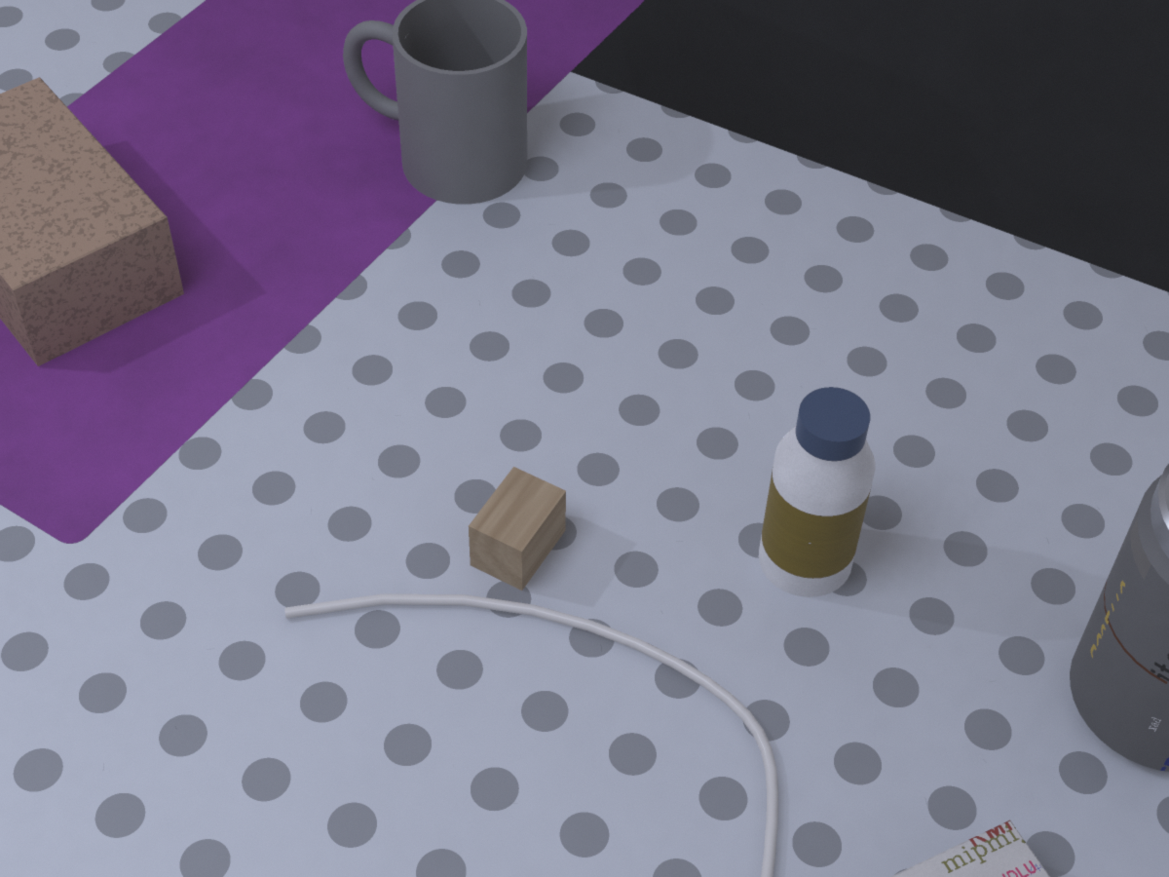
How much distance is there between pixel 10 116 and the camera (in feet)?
3.025

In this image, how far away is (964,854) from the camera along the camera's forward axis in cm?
70.1

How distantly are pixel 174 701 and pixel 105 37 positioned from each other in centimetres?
46.5

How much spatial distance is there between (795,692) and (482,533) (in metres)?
0.155

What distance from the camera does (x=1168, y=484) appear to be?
67.8 centimetres

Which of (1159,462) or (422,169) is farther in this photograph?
(422,169)

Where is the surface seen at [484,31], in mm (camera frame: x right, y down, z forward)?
(-54, -220, 958)

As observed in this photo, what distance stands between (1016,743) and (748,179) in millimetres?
366

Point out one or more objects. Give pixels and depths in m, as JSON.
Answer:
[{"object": "mug", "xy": [448, 109], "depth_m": 0.918}, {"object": "bottle", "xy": [818, 495], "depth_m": 0.753}]

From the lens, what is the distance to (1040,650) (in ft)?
2.608

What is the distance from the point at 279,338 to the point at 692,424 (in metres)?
0.215

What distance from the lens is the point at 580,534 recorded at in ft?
2.723

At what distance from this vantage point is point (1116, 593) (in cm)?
71.4

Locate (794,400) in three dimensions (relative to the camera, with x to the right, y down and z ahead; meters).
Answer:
(0.105, -0.019, 0.885)

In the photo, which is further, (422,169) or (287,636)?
(422,169)

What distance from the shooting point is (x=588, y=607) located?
2.638 feet

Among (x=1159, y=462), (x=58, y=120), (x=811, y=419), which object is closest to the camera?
(x=811, y=419)

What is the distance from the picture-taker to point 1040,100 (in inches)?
50.54
